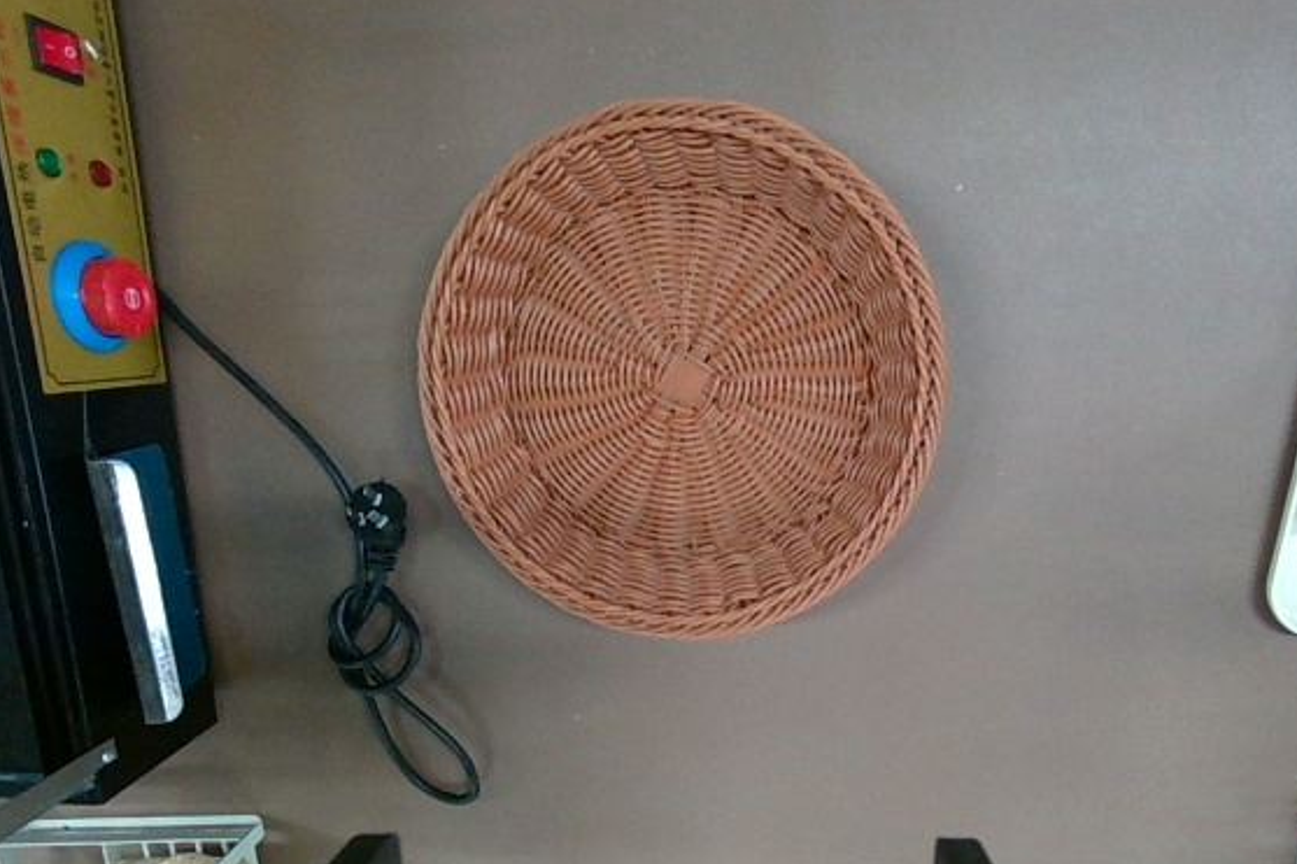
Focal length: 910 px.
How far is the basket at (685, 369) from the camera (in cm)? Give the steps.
Physical size ≈ 28.9 cm
Edge pixels: (682, 101), (682, 634)
Size in the image = 634 - 101 = 533 px
Depth = focal length · physical size / size in the image = 910 · 28.9 / 533 = 49.3 cm
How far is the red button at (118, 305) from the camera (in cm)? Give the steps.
Physical size ≈ 4.2 cm
Edge pixels: (118, 257), (118, 336)
Size in the image = 336 - 257 = 79 px
Depth = focal length · physical size / size in the image = 910 · 4.2 / 79 = 48.4 cm
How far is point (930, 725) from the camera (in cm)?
60.5
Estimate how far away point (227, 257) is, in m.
0.543
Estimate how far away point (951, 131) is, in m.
0.510
